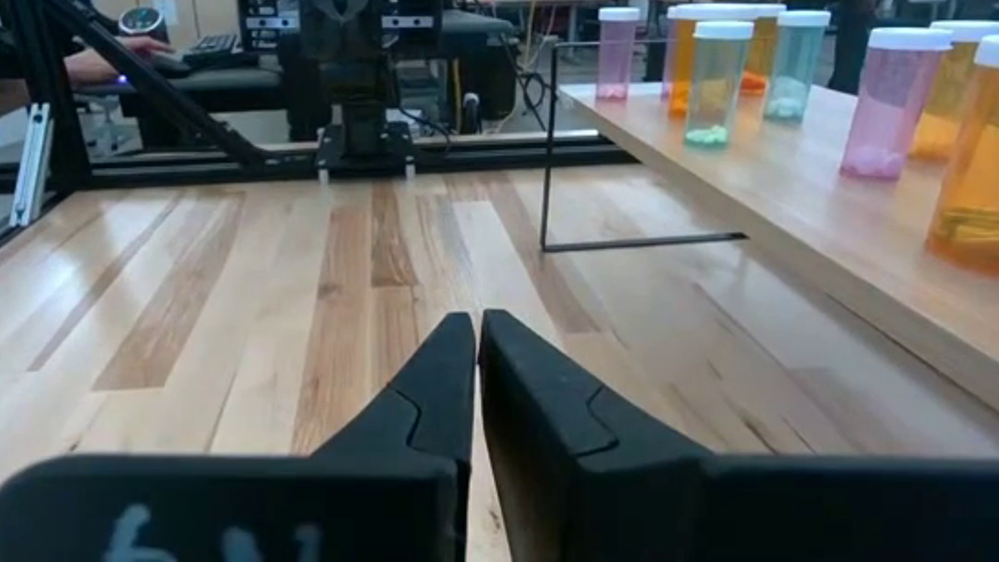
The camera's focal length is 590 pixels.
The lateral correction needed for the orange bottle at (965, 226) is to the right.
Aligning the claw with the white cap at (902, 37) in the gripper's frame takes 183 mm right and 47 mm up.
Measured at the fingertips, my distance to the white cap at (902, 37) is 243 mm.
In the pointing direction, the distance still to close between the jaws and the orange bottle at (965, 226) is 79 mm.
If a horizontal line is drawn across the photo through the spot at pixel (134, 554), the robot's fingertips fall above it.
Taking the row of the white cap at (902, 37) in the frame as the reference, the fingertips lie below it.
